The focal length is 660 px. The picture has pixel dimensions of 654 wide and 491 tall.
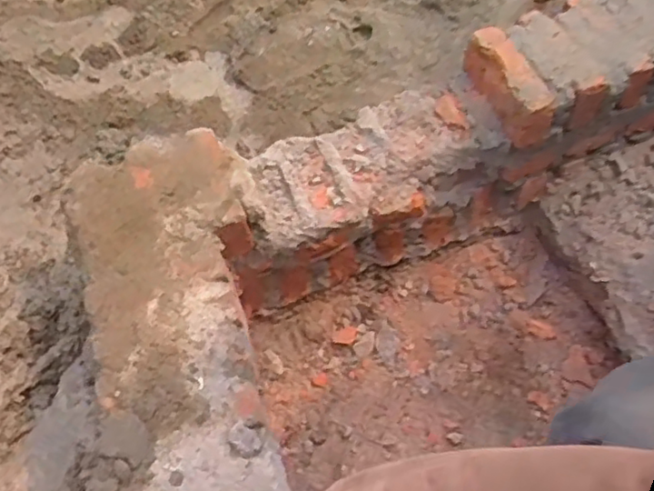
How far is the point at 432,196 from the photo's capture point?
2.972 ft

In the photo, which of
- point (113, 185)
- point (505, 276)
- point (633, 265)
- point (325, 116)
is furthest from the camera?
point (325, 116)

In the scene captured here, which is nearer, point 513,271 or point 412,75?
point 513,271

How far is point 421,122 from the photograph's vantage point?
89.6cm

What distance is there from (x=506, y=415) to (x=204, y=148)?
537mm

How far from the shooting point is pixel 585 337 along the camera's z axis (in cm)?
94.3

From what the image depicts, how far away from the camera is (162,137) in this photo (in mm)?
1150

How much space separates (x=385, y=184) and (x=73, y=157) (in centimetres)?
54.9

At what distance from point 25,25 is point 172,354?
861 mm

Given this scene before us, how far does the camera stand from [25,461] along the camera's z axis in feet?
2.697

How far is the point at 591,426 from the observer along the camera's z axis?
1.411 ft

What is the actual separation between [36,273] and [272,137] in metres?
0.435

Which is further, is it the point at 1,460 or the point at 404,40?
the point at 404,40

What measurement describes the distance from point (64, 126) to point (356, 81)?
503mm

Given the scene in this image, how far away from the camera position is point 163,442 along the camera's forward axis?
623 millimetres

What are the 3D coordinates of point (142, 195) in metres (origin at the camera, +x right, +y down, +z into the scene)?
(-0.219, -0.060, 0.785)

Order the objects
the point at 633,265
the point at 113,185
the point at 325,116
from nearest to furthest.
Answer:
1. the point at 113,185
2. the point at 633,265
3. the point at 325,116

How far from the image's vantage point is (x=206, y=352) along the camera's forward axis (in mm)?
668

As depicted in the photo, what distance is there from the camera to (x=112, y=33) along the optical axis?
3.974ft

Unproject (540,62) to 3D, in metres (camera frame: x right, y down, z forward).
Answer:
(0.265, -0.227, 0.825)

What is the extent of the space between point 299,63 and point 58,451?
729 mm

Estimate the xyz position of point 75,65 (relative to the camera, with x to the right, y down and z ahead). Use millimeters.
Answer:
(-449, -322, 1185)

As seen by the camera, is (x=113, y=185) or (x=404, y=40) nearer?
(x=113, y=185)
